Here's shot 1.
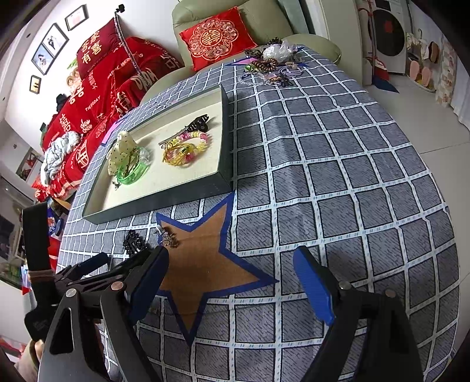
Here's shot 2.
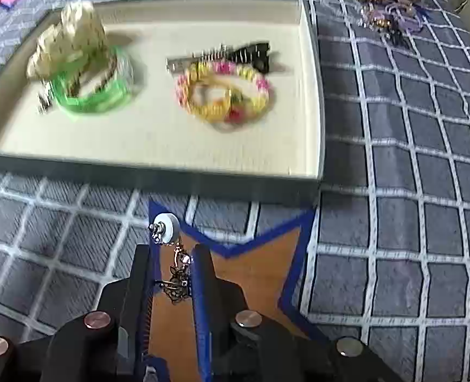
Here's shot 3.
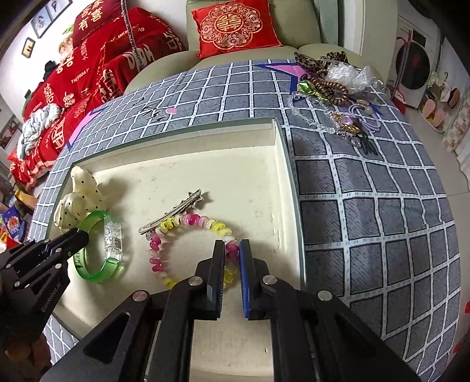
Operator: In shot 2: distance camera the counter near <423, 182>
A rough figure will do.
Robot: 22 cm
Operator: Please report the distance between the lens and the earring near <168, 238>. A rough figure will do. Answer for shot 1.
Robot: 19 cm
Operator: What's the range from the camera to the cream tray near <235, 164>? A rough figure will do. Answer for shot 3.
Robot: 17 cm
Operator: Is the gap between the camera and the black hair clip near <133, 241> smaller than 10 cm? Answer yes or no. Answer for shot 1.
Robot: No
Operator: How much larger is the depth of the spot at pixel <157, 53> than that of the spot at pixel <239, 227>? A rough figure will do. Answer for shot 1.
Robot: 92 cm
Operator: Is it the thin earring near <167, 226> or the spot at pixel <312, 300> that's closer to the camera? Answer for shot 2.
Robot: The thin earring near <167, 226>
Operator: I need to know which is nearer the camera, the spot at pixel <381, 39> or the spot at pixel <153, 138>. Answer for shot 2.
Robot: The spot at pixel <153, 138>
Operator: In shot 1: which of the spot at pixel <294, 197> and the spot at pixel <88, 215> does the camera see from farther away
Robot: The spot at pixel <88, 215>
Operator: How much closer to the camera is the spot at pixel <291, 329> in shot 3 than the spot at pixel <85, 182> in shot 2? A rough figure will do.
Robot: 17 cm
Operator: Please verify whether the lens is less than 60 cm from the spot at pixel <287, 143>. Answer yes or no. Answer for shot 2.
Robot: Yes
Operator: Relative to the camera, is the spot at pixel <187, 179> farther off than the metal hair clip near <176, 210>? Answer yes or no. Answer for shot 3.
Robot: Yes
